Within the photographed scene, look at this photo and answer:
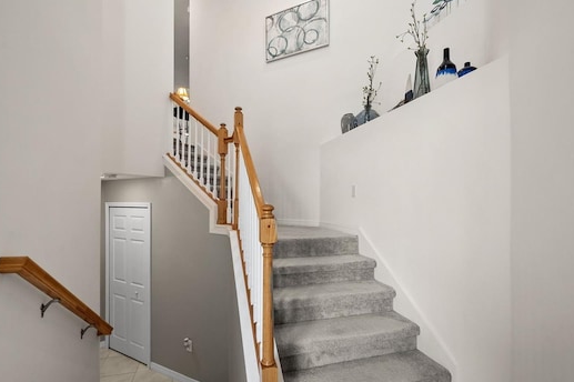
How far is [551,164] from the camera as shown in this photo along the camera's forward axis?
127 centimetres

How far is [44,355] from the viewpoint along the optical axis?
1603 millimetres

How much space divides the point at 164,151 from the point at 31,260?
248 centimetres

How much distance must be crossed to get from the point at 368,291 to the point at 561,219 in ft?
4.37

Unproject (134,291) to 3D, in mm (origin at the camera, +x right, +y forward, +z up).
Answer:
(-2075, 4233, -1376)

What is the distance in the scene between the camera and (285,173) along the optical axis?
4.23 m

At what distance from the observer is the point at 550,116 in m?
1.28

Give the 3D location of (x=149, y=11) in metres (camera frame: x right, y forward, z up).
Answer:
(-1.58, 3.67, 2.05)

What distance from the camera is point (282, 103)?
14.1ft

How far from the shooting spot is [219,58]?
16.5 feet

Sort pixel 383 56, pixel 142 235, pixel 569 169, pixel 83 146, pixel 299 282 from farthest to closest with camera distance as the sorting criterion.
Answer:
pixel 142 235
pixel 383 56
pixel 299 282
pixel 83 146
pixel 569 169

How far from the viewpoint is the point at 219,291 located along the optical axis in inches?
131

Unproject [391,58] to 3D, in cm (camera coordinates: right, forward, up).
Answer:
(106, 323, 134)

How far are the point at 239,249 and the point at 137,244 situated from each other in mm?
2413

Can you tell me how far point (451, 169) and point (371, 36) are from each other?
2260 millimetres

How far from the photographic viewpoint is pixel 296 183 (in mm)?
4084

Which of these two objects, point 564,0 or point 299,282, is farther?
point 299,282

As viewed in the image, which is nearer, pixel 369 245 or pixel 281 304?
pixel 281 304

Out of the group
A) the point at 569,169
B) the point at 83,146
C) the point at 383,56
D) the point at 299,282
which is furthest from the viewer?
the point at 383,56

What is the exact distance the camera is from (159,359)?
396cm

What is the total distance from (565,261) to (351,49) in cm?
314

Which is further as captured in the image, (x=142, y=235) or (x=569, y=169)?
(x=142, y=235)

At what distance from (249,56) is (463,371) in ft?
14.6
